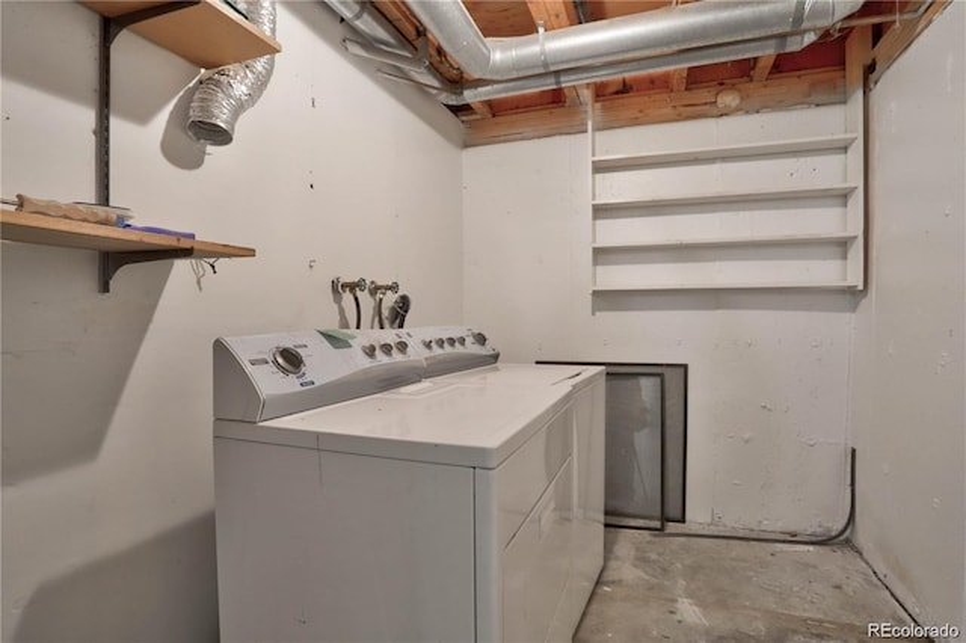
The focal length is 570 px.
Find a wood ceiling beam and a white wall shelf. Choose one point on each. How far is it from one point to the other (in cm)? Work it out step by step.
Wood ceiling beam: at (663, 107), depth ≈ 225.7 cm
White wall shelf: at (731, 207), depth ≈ 219.3 cm
Offset in the image plane ≈ 47.4 cm
Depth offset = 225.7 − 219.3 = 6.4 cm
Total distance = √(offset in the image plane² + depth offset²) = √(47.4² + 6.4²) = 47.8 cm
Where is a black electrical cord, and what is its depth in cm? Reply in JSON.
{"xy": [790, 539], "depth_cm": 208.2}
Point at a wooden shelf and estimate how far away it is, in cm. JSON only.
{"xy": [726, 287], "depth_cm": 213.6}
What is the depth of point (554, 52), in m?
1.810
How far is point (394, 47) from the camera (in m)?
1.837
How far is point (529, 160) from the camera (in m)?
2.442
